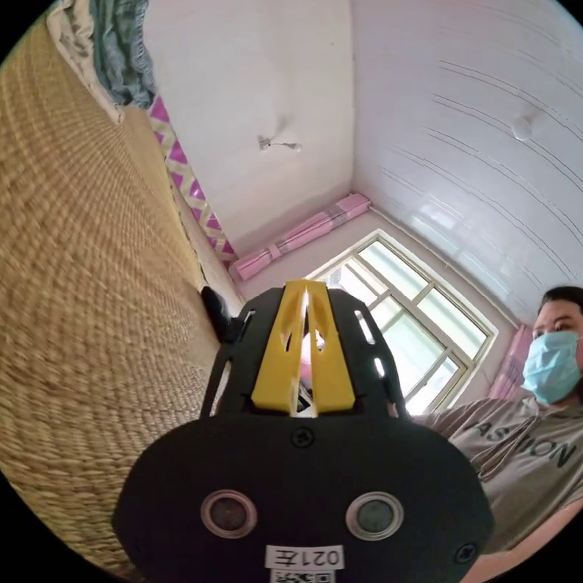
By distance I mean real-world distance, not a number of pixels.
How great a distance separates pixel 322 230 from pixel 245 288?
1.25 metres

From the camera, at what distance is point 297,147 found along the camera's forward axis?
174.9 cm

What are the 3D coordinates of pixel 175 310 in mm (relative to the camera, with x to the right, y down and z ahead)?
(-144, 25, 233)

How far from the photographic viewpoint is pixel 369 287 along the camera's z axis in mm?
2434

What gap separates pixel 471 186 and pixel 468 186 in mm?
31

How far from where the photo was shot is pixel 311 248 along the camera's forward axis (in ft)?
8.59

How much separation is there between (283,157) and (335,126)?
766 millimetres

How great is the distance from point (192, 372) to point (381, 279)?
99.08 inches

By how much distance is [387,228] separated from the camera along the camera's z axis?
8.597 ft

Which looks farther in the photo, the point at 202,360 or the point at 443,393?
the point at 443,393

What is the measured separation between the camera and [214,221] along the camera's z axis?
2096 mm

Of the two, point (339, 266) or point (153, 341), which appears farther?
point (339, 266)

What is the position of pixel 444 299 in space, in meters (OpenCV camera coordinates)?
(1.929, 0.129, 2.155)

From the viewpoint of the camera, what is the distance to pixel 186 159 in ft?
4.83

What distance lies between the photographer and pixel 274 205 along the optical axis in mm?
2384

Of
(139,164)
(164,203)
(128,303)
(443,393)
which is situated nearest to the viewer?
(128,303)

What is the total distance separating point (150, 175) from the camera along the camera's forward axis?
0.48 m

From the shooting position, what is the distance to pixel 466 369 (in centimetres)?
169.1

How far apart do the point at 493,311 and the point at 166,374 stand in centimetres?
301.2

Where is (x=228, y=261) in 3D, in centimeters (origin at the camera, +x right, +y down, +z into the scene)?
(-81.6, -37.5, 258.4)

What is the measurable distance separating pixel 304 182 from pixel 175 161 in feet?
4.98

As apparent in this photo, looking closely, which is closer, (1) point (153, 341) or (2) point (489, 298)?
(1) point (153, 341)

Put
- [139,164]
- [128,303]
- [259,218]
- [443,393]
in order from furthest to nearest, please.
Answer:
[259,218] → [443,393] → [139,164] → [128,303]
